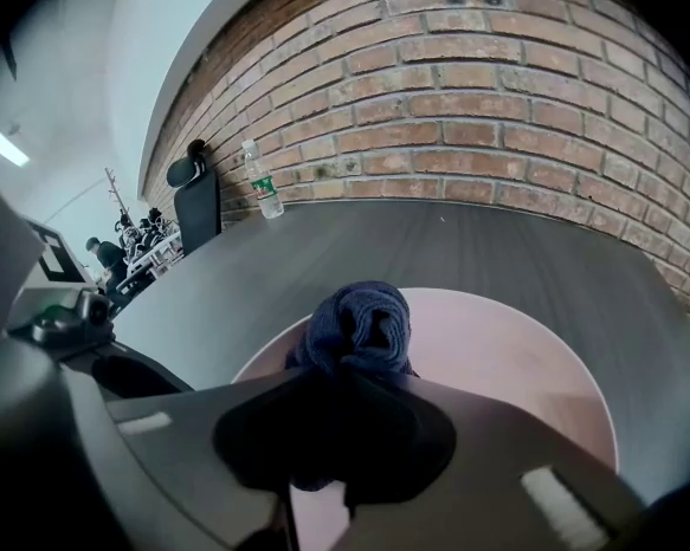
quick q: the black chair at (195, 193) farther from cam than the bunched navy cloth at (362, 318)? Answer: yes
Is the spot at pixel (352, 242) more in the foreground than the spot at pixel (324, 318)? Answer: no
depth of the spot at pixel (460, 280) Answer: 18.4 centimetres
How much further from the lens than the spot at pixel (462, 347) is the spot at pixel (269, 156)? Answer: 39.2 centimetres
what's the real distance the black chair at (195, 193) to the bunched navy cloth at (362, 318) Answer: 93.5 centimetres
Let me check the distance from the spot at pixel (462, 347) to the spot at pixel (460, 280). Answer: 10.2 centimetres
